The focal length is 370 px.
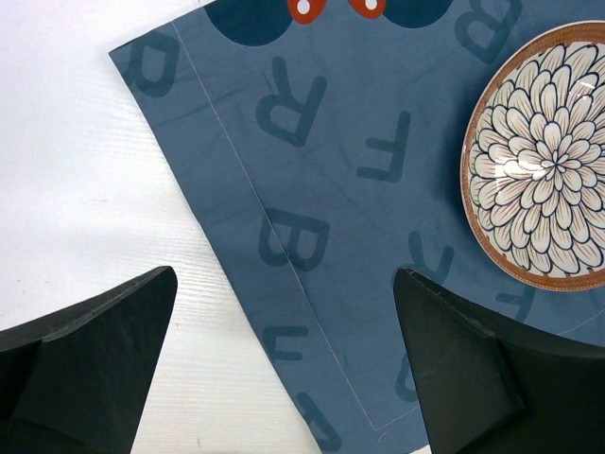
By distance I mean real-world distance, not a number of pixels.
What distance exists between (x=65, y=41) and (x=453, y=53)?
0.290 meters

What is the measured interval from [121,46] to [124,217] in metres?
0.121

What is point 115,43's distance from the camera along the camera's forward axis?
0.262 m

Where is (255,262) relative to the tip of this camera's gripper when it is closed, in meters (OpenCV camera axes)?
(-0.029, 0.007, 0.147)

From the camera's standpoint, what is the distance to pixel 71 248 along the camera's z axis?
28.1 cm

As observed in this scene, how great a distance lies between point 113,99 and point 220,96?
78mm

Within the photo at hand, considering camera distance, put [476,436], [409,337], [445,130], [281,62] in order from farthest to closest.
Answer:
[445,130] > [281,62] > [409,337] > [476,436]

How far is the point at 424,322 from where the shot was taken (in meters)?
0.114

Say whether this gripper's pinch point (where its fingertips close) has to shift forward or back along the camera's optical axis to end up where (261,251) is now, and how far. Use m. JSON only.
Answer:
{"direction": "forward", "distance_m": 0.147}

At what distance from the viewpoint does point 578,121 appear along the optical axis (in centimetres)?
30.4

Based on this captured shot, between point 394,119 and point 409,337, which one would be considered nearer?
point 409,337

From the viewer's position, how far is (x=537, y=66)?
282 mm

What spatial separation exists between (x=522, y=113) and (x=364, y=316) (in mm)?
211

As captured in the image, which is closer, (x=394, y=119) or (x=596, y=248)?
(x=394, y=119)

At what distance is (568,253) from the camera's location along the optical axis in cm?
31.4

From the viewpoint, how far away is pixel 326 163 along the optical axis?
290mm

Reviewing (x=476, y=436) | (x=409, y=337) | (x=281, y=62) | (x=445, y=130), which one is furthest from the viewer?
(x=445, y=130)

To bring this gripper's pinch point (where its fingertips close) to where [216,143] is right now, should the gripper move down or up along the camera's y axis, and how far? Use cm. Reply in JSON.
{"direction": "up", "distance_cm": 8.5}

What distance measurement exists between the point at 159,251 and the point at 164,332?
163 millimetres

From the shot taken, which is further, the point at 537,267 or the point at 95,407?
the point at 537,267

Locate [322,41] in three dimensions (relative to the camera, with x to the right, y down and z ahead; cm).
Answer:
(1.8, -14.5, 27.7)

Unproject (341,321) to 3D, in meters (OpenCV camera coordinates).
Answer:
(0.037, 0.075, 0.313)

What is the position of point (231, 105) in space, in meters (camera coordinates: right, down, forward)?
(-0.050, -0.096, 0.276)

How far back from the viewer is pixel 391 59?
28.5 cm

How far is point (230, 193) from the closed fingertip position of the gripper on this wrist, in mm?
152

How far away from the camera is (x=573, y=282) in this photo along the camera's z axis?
30.0 cm

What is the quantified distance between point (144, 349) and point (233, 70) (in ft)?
0.722
